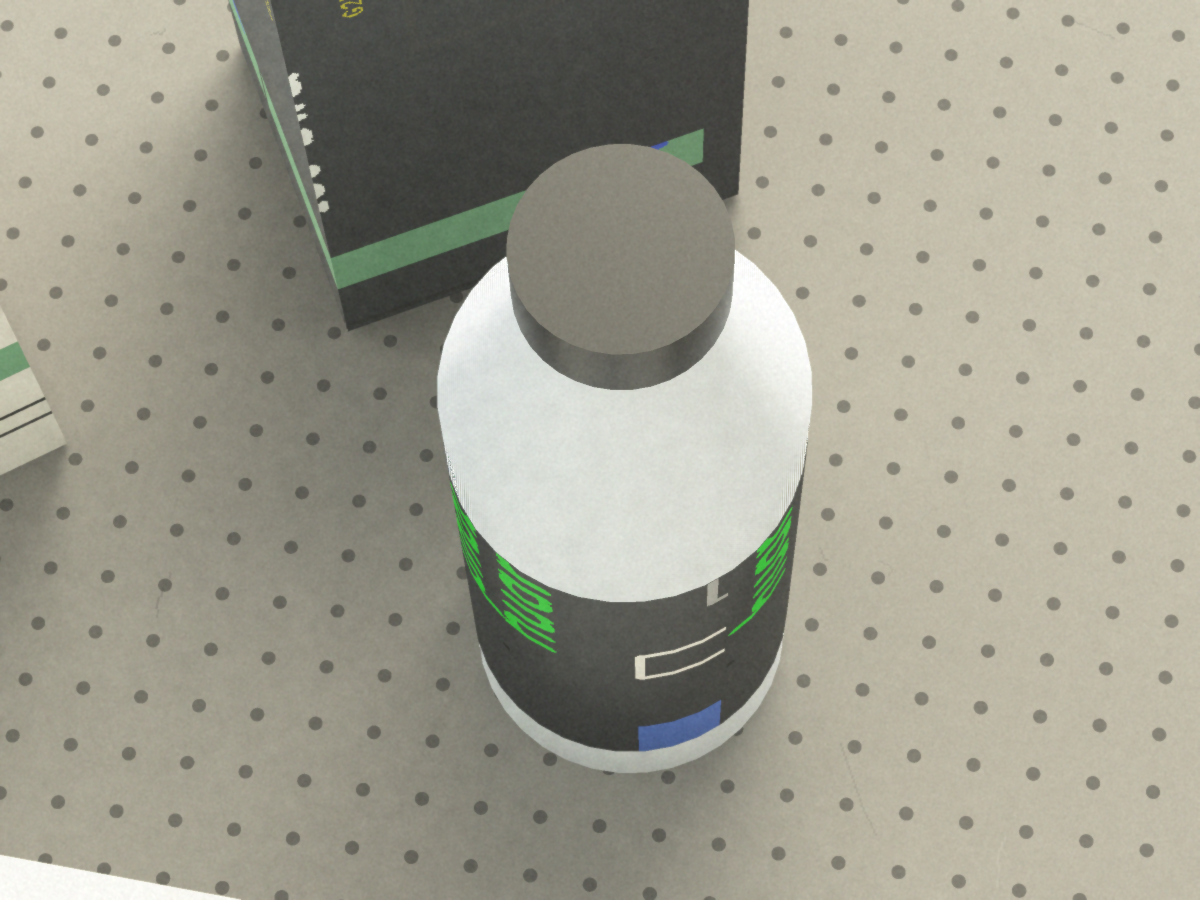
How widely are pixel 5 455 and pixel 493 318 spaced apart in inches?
6.43

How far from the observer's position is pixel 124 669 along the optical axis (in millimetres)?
597

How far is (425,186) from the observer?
573 millimetres

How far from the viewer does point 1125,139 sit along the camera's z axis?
24.77 inches

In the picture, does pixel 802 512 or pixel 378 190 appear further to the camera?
pixel 802 512

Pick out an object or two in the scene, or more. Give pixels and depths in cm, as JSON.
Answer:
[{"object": "bottle", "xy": [626, 463], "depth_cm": 46.2}]

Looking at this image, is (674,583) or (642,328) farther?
(674,583)

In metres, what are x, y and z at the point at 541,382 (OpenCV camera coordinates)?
(-0.008, -0.009, 0.457)

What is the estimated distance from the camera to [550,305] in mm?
437

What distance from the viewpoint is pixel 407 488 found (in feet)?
1.995

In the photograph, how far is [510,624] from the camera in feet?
1.737

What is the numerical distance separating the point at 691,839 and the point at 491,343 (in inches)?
5.78

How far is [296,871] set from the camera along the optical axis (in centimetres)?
58.4

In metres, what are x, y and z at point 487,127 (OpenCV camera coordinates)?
(-0.019, -0.054, 0.561)

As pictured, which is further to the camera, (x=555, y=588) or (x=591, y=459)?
(x=555, y=588)

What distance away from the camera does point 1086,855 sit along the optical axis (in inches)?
22.95

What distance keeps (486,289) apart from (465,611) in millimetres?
129

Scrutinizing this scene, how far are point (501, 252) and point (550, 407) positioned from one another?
6.09 inches
